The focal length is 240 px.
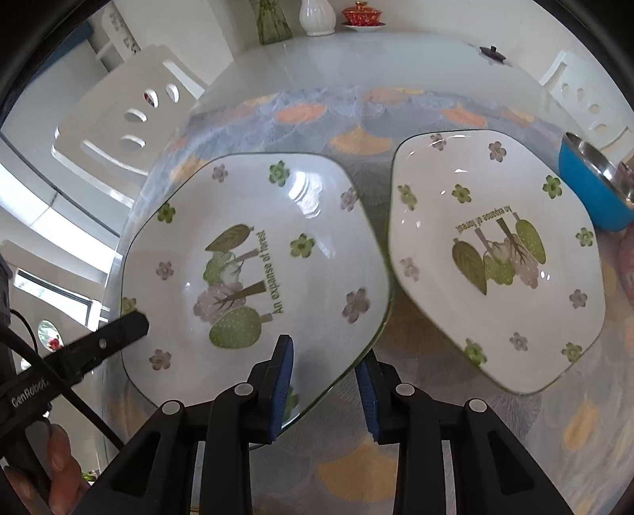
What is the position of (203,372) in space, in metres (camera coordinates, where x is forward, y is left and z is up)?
(0.144, 0.078, -0.061)

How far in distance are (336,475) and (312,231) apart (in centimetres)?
15.6

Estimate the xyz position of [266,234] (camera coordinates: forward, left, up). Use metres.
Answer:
(0.166, 0.036, 0.033)

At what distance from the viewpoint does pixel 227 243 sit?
0.555 feet

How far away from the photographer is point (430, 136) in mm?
142

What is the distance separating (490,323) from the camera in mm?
128

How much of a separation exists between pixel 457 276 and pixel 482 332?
4.1 cm

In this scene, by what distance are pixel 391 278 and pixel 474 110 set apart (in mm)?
285

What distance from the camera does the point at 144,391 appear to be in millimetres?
115

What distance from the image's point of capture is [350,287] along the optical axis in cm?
12.9

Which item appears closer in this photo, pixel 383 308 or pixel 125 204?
pixel 383 308

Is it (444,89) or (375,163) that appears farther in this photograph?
(444,89)

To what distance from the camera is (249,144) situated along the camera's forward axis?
0.22 meters

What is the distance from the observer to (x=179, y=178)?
0.732 ft

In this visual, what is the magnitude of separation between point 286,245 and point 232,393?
10.8 cm

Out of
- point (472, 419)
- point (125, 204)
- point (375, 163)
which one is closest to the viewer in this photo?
point (472, 419)

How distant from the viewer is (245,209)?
17.2 centimetres

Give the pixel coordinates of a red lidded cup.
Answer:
(363, 14)

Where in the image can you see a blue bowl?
(590, 190)
